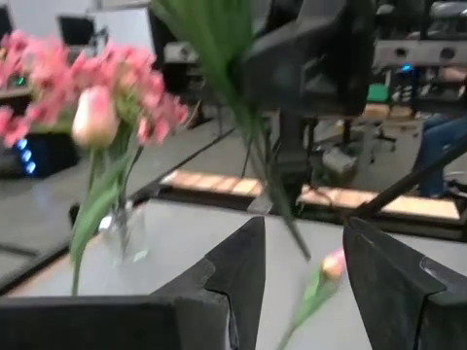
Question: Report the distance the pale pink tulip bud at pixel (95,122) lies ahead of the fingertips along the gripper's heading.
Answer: 15.6 cm

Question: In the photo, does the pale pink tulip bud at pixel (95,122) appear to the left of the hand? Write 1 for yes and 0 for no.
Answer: 1

